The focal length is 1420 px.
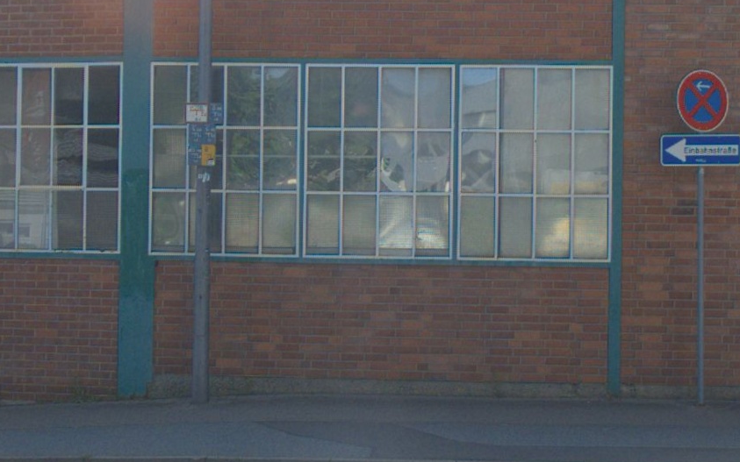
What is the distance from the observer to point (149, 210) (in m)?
15.0

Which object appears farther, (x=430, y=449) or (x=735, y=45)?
(x=735, y=45)

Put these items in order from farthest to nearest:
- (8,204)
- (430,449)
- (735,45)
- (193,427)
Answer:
(8,204), (735,45), (193,427), (430,449)

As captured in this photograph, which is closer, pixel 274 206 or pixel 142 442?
pixel 142 442

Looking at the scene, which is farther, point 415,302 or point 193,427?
point 415,302

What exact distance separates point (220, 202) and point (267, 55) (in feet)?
5.11

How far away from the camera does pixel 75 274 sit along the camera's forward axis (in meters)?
15.1

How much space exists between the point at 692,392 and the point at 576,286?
1583mm

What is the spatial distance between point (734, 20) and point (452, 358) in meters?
4.44

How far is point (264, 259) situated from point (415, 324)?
5.63 feet

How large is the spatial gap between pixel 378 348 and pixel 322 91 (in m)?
2.65

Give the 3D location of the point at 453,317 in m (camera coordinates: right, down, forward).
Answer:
(0.87, 0.87, 14.87)

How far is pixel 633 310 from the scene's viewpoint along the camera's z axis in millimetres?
14759

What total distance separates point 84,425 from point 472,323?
4.09m

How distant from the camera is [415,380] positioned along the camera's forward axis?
48.8 ft

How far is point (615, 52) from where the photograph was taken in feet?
48.5

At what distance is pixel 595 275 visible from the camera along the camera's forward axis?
48.5 ft

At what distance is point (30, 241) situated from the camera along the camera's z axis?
50.9 feet

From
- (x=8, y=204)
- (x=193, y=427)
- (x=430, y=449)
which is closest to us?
(x=430, y=449)

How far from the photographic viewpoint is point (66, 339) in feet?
49.8

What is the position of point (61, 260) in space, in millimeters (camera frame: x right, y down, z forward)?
(-3331, 309, 15245)

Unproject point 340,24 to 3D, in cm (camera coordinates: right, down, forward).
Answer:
(-32, -208, 1496)

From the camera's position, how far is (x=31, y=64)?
15299 mm
